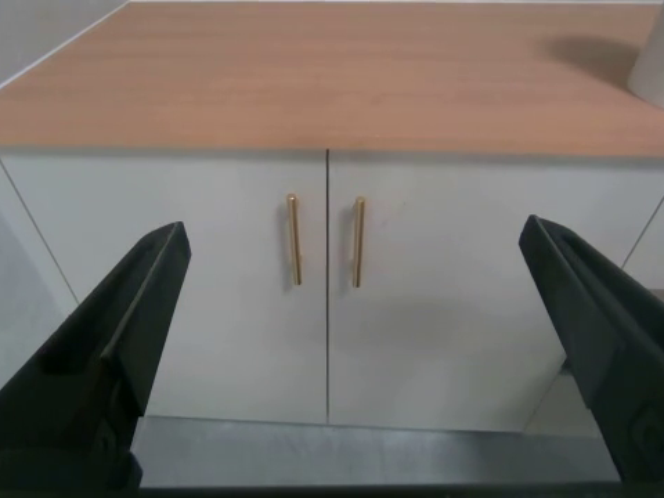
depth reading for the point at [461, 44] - 704 mm
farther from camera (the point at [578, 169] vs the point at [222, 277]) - The point at [222, 277]
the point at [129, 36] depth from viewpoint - 744 mm
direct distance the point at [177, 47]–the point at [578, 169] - 586 mm
